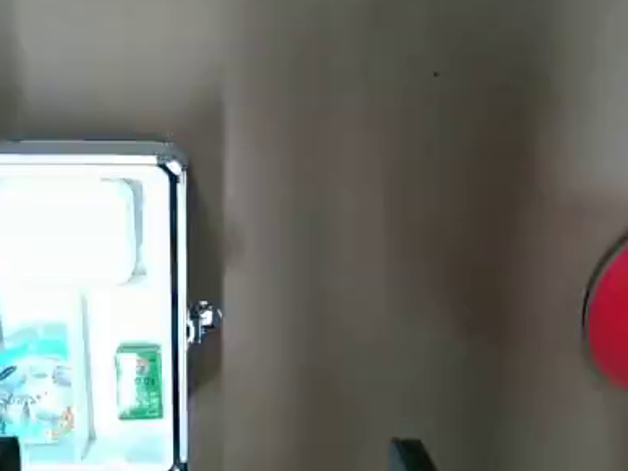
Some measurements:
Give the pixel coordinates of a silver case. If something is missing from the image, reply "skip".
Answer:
62,309
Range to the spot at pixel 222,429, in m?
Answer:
0.605 metres
